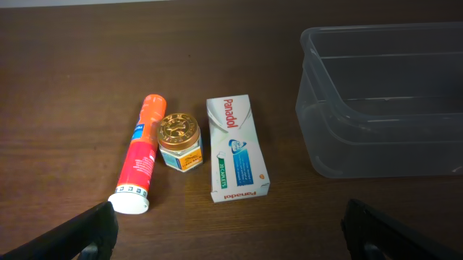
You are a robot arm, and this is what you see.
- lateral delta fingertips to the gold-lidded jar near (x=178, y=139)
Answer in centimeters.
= left 5.0
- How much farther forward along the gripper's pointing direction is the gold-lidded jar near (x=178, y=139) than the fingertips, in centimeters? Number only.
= 12.1
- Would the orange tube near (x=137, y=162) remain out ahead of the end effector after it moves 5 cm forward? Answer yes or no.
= yes
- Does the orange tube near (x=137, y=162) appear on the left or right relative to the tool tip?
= left
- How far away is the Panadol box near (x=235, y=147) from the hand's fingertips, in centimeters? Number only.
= 13.3
